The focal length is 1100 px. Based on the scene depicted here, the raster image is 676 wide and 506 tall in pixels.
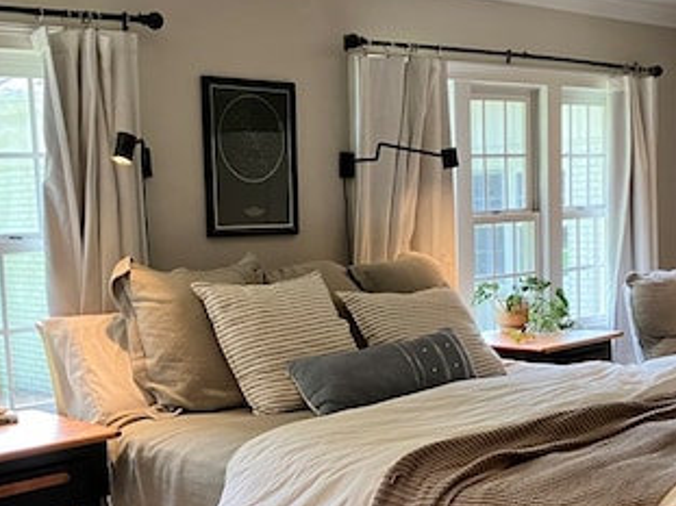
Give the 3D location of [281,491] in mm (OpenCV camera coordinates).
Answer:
(-145, 613, 2774)

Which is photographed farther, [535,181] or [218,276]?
[535,181]

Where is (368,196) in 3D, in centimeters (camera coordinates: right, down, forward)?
(13, -23, 465)

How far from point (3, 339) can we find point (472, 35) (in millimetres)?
2654

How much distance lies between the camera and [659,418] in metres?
3.09

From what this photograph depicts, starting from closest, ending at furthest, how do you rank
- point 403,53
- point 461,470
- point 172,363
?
point 461,470 → point 172,363 → point 403,53

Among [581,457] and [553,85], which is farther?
[553,85]

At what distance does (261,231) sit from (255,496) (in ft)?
5.54

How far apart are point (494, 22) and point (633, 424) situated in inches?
111

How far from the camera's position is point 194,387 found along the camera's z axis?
350 centimetres

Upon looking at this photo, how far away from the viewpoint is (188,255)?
4.14 meters

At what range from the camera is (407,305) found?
13.0 feet

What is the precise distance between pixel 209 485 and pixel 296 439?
31cm

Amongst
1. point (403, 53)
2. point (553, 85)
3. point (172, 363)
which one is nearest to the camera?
point (172, 363)

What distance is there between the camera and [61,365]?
356 cm

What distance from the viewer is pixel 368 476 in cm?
260

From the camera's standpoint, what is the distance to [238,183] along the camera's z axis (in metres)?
4.28

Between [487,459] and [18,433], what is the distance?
4.79 ft

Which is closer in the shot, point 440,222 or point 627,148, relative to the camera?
point 440,222

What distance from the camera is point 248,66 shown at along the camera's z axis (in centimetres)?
433

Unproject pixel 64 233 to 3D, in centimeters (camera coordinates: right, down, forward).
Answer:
(-92, -6, 371)

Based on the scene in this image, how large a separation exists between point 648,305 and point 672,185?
148 centimetres

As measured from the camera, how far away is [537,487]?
7.94 ft
